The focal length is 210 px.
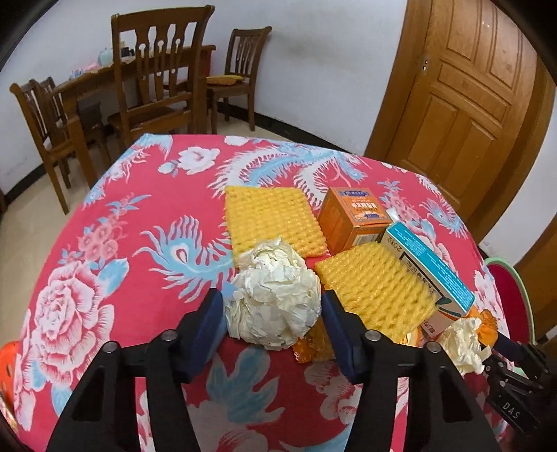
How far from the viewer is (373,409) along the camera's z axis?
0.040 metres

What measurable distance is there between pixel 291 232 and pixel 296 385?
114 mm

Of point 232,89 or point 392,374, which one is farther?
point 232,89

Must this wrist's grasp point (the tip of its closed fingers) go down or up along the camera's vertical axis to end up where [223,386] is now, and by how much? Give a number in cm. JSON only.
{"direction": "down", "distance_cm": 5.7}

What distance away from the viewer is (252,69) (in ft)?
4.006

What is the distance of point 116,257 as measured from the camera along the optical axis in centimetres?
15.2

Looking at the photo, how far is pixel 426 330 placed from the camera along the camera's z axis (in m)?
0.131

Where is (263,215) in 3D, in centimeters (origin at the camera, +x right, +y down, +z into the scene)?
(-0.9, -1.9, 17.9)

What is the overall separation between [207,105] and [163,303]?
1.499m

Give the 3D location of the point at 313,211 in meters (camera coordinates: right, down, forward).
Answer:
(0.041, -0.027, 0.219)

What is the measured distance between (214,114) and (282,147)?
49.81 inches

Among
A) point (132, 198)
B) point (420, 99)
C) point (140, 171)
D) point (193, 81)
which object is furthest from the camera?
point (420, 99)

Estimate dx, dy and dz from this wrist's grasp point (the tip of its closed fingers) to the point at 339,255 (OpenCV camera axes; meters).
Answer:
(0.051, -0.022, 0.031)

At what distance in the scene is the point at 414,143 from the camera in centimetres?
114.5

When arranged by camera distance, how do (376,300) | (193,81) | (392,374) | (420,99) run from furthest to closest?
1. (420,99)
2. (193,81)
3. (376,300)
4. (392,374)

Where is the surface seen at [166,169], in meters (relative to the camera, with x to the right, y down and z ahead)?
(-0.137, -0.087, 0.240)

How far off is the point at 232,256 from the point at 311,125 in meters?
1.508

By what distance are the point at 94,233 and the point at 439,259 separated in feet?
1.008

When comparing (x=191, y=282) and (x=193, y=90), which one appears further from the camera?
(x=193, y=90)

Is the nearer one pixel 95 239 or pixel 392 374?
pixel 392 374

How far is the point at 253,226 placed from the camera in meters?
0.169

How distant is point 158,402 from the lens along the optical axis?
41 mm

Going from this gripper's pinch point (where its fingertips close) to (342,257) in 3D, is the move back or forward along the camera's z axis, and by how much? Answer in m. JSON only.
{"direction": "forward", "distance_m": 0.028}

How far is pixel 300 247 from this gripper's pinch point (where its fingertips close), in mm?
51

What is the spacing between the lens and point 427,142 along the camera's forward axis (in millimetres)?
1070

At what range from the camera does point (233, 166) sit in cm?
25.9

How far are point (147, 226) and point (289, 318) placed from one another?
16.3 cm
